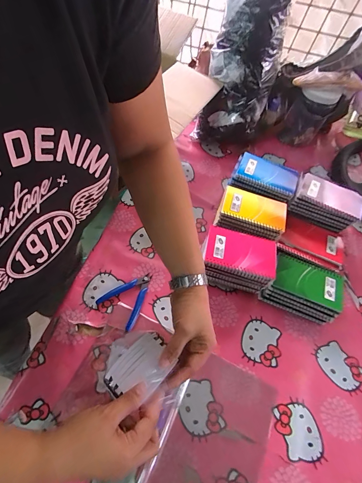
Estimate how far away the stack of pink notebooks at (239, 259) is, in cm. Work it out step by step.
Edge pixels: (202, 251), (276, 271)
True size across the line of sight ~ 15.6 cm
Size in the image = sqrt((276 - 202)**2 + (271 - 251)**2) = 77 px
Focal length ~ 280 px
Distance = focal length * true size / size in the image = 280 * 15.6 / 77 = 56.7 cm
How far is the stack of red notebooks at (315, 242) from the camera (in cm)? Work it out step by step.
Edge pixels: (281, 236), (343, 262)
True size across the line of sight ~ 15.4 cm
Size in the image = sqrt((343 - 281)**2 + (262 - 236)**2) = 67 px
Distance = focal length * true size / size in the image = 280 * 15.4 / 67 = 64.4 cm
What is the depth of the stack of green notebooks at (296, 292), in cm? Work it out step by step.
Edge pixels: (268, 284), (341, 311)
True size across the line of sight ~ 15.9 cm
Size in the image = sqrt((341 - 268)**2 + (311 - 284)**2) = 78 px
Distance = focal length * true size / size in the image = 280 * 15.9 / 78 = 57.1 cm
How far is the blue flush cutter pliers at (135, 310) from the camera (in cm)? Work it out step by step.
Edge pixels: (96, 305), (150, 276)
True size across the line of sight ~ 12.3 cm
Size in the image = sqrt((150 - 96)**2 + (305 - 276)**2) = 61 px
Distance = focal length * true size / size in the image = 280 * 12.3 / 61 = 56.5 cm
